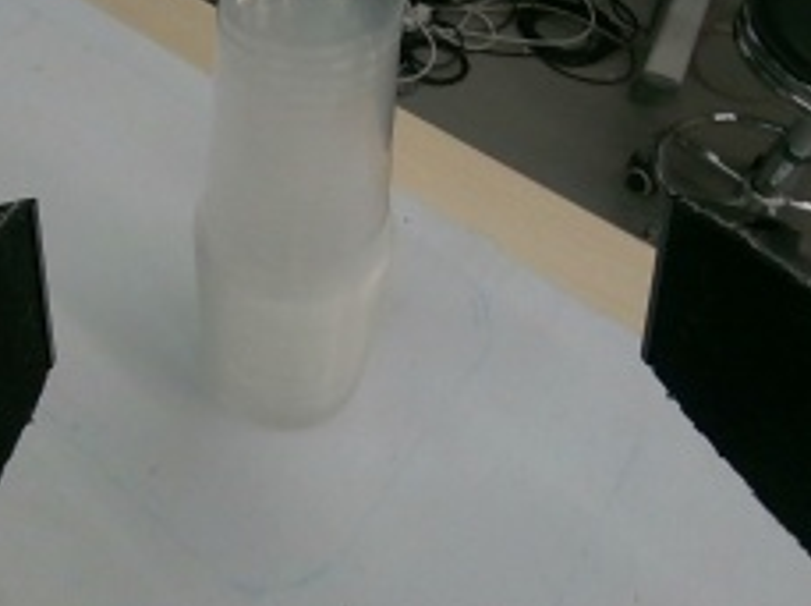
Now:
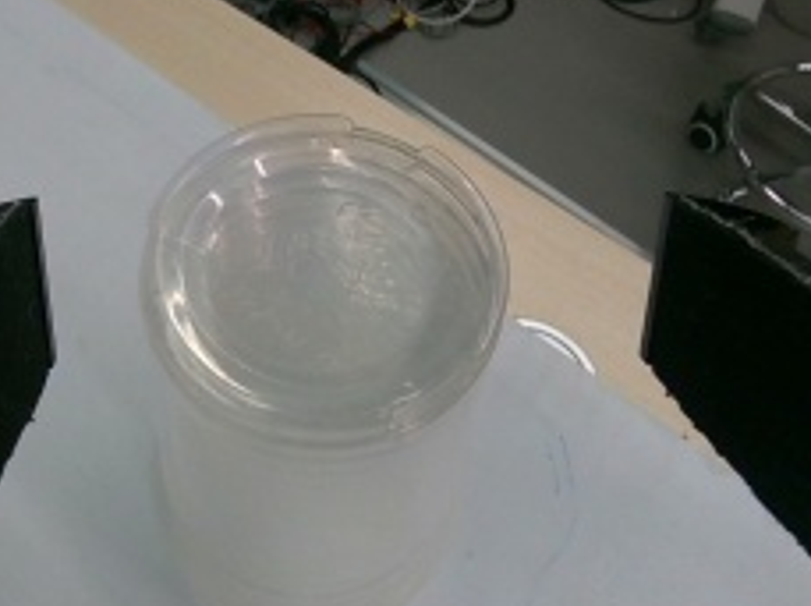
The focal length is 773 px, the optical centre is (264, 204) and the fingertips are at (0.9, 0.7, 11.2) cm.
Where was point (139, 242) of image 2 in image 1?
[165, 174]
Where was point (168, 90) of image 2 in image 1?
[181, 64]
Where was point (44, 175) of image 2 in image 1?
[87, 121]
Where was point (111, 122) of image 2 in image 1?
[138, 85]
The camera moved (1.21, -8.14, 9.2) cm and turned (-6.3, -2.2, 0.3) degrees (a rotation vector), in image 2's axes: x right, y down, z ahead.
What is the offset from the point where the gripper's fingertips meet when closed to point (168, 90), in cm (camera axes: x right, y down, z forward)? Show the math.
Same point in image 1: (181, 64)
Lens distortion: small
Corrected for the turn = (181, 64) rotated by (6.3, 2.2, -0.3) degrees = (208, -25)
Shift in y = -25 - 90 = -115 px
Pixels from centre = -25 - 204 = -229 px
Depth = (focal length * move down - pixels from centre * move ahead) / shift = (773 * (-8.14) - (-229) * 9.2) / (-115) = (-6292.22 - (-2106.8)) / (-115) = -4185.42 / (-115) = 36.4 cm
Right of the camera = (x - centre x) * depth / focal length = (168 - 264) * 36.4 / 773 = -4.5 cm
Down from the camera = (y - centre y) * depth / focal length = (90 - 204) * 36.4 / 773 = -5.4 cm
From the fingertips = (right, down, depth) - fingertips = (-4.5, -5.4, 36.4) - (0.9, 0.7, 11.2) = (-5.4, -6.1, 25.2) cm
Between the fingers? no
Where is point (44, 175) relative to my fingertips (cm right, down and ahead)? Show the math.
Same point in image 1: (87, 121)
Lens distortion: small
Corrected for the turn = (87, 121) rotated by (6.3, 2.2, -0.3) degrees = (114, 36)
Shift in y = 36 - 175 = -139 px
Pixels from centre = 36 - 204 = -168 px
Depth = (focal length * move down - pixels from centre * move ahead) / shift = (773 * (-8.14) - (-168) * 9.2) / (-139) = (-6292.22 - (-1545.6)) / (-139) = -4746.62 / (-139) = 34.1 cm
Right of the camera = (x - centre x) * depth / focal length = (44 - 264) * 34.1 / 773 = -9.7 cm
Down from the camera = (y - centre y) * depth / focal length = (175 - 204) * 34.1 / 773 = -1.3 cm
From the fingertips = (right, down, depth) - fingertips = (-9.7, -1.3, 34.1) - (0.9, 0.7, 11.2) = (-10.6, -2.0, 22.9) cm
Between the fingers? no
